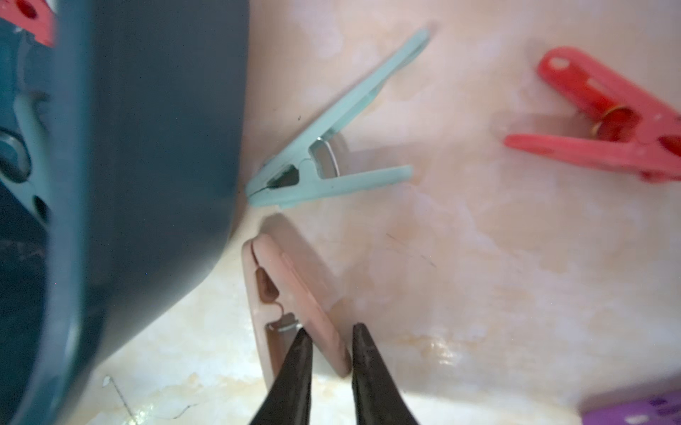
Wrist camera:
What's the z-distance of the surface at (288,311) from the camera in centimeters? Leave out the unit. 10.0
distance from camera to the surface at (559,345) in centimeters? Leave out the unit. 8.9
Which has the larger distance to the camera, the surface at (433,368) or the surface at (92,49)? surface at (433,368)
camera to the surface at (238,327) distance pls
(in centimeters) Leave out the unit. 10.7
